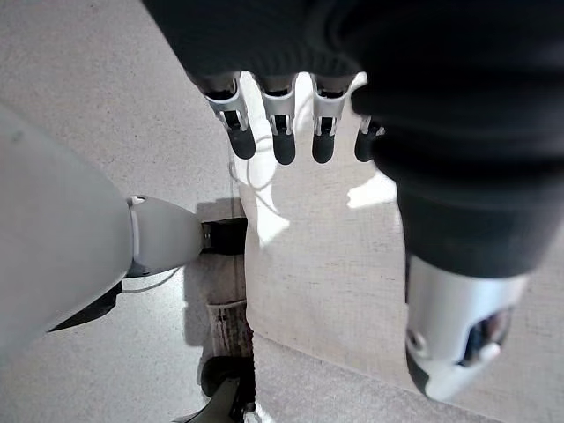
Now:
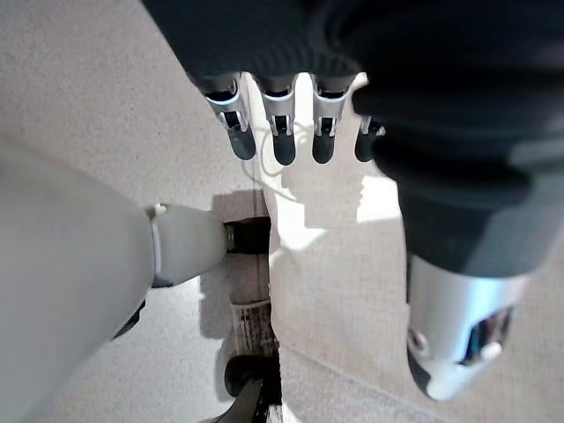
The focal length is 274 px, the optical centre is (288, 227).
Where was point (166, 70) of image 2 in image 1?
[145, 76]
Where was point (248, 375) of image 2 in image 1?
[225, 375]
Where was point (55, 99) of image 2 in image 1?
[30, 101]
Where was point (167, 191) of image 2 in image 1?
[144, 192]
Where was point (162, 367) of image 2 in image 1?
[137, 372]
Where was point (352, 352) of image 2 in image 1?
[320, 334]
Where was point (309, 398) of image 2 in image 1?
[281, 382]
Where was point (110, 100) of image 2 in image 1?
[87, 103]
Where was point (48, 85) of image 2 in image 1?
[23, 87]
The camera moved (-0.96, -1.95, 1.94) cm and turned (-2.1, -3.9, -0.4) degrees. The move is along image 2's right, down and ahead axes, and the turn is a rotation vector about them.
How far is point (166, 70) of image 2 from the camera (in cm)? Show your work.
In image 1: (145, 76)
Lens distortion: small
Without the rotation = (145, 76) rotated by (2.1, 3.9, 0.4) degrees = (166, 67)
Disparity in y = 67 − 70 = -3 px, too small to triangulate
Estimated depth ≈ 58.8 cm
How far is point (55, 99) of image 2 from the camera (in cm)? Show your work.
In image 1: (30, 101)
Lens distortion: small
Without the rotation = (30, 101) rotated by (2.1, 3.9, 0.4) degrees = (60, 95)
Disparity in x = 60 − 55 = 5 px, too small to triangulate
Estimated depth ≈ 59.6 cm
